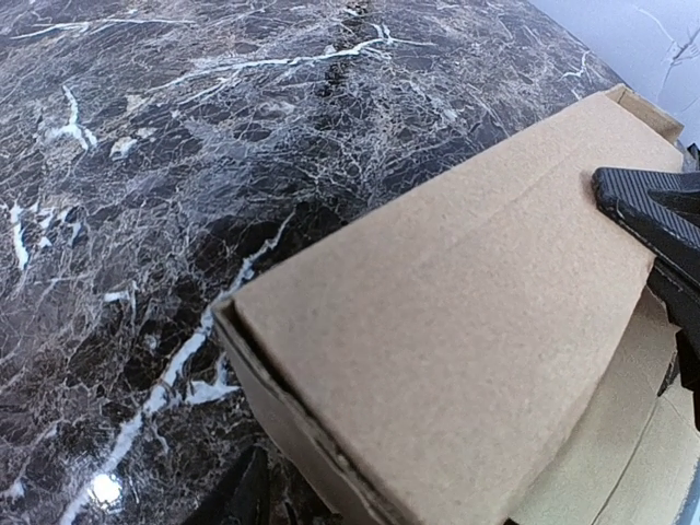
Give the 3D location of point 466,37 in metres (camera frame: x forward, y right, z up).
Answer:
(0.299, 0.120, 0.216)

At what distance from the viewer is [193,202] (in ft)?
0.529

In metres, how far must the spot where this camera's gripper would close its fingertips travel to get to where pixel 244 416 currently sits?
0.052

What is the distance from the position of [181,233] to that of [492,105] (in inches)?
9.26

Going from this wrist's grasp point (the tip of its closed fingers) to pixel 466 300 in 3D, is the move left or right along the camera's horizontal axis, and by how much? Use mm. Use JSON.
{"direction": "right", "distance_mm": 17}

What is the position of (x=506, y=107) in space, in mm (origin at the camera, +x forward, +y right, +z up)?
(257, 130, 122)

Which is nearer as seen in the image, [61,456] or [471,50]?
[61,456]

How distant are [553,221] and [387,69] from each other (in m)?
0.213

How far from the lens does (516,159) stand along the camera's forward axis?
82 millimetres

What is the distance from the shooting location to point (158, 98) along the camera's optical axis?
0.604 ft

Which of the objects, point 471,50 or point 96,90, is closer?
point 96,90

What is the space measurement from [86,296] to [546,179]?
16.7 cm

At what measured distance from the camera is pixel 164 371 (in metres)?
0.128

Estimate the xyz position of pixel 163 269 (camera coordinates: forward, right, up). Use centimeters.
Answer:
(14.5, -7.4, -0.2)

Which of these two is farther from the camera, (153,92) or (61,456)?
(153,92)

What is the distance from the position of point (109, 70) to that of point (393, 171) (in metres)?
0.192

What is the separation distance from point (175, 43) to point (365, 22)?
154mm

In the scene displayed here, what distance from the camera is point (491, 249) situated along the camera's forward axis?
63 mm

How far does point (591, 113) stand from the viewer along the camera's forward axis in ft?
0.369

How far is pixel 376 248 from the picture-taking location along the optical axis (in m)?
0.060

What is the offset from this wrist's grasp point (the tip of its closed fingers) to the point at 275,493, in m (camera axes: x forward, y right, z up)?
(0.026, -0.026, -0.030)

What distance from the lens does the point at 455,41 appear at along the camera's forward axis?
0.946 feet

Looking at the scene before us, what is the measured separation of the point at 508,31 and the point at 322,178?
33.8 centimetres

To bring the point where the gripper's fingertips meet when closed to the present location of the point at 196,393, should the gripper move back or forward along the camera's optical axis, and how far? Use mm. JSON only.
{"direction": "forward", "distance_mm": 35}

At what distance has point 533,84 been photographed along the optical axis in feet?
0.953

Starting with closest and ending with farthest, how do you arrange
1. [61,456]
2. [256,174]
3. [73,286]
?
1. [61,456]
2. [73,286]
3. [256,174]

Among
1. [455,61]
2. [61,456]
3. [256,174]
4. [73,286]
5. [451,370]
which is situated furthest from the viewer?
[455,61]
